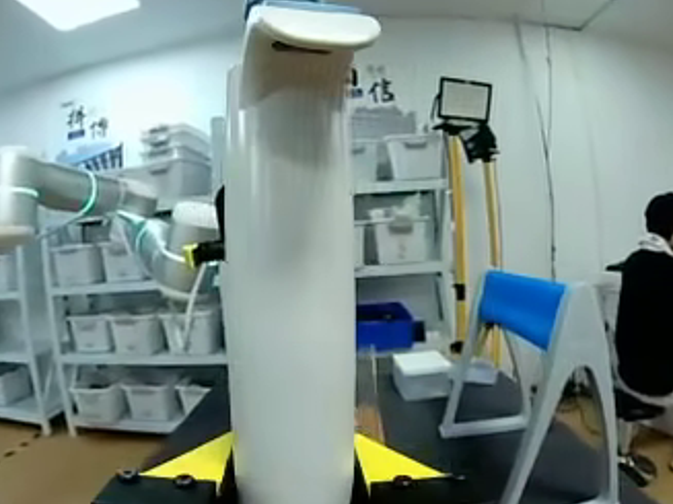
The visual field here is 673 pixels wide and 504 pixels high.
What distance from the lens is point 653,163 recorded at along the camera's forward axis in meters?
2.679

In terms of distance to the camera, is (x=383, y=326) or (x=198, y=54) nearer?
(x=383, y=326)

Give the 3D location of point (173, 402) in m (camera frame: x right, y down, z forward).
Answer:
(-0.930, 0.863, 2.272)

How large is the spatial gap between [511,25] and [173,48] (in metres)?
2.430

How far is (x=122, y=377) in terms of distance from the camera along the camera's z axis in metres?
2.463

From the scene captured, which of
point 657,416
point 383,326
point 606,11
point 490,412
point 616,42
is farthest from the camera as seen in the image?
point 616,42

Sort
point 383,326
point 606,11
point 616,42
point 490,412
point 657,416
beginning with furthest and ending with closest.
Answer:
1. point 616,42
2. point 606,11
3. point 383,326
4. point 657,416
5. point 490,412

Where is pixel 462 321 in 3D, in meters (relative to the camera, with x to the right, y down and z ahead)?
(0.624, 0.336, 2.066)

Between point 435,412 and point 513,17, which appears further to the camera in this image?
point 513,17

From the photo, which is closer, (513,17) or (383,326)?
(383,326)

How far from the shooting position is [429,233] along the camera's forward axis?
2599mm

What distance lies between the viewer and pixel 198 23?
8.279 ft

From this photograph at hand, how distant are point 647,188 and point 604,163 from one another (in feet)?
1.503

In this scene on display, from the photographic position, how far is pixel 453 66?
2693 mm

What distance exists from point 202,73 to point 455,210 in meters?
1.919

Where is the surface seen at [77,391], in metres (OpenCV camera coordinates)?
(-1.533, 0.820, 2.152)

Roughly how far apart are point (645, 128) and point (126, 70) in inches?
155.39

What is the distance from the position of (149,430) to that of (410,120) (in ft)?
8.203

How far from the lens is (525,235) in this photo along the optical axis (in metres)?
2.680

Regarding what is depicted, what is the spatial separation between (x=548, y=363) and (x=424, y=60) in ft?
9.008

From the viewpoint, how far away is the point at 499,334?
2.250 meters

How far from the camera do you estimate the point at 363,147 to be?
2.200m

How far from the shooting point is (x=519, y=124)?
8.812 ft
